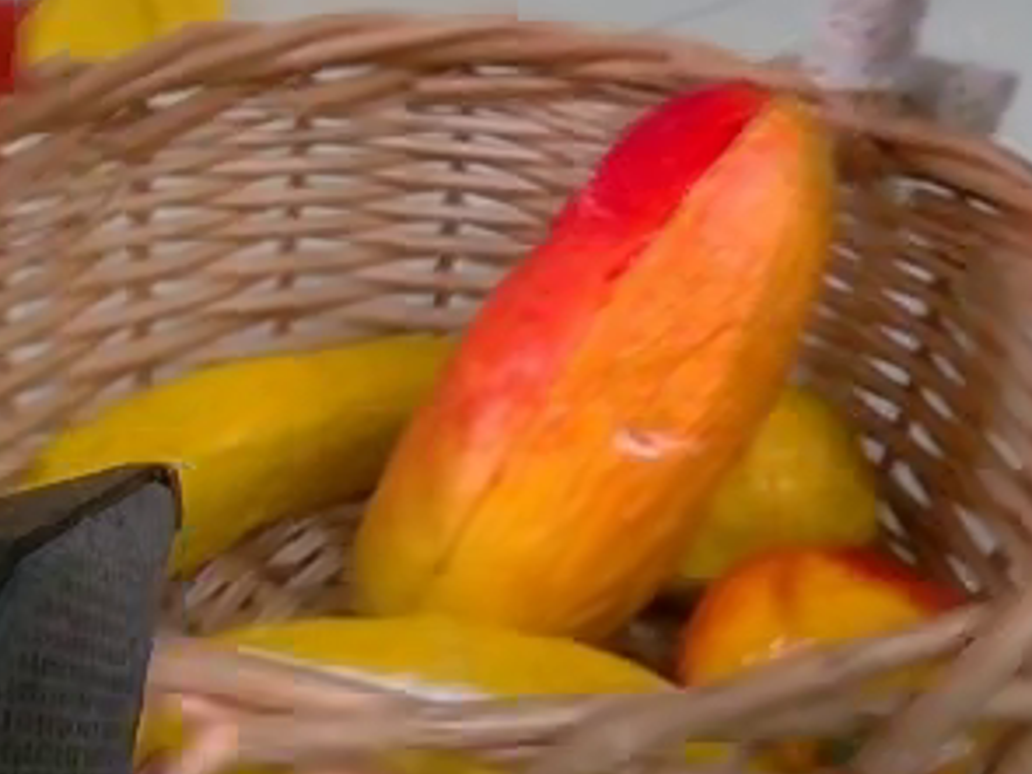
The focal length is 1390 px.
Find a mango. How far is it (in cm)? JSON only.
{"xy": [606, 376], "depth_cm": 20.4}
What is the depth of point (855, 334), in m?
0.259
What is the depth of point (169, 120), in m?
0.258
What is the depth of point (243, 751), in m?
0.112
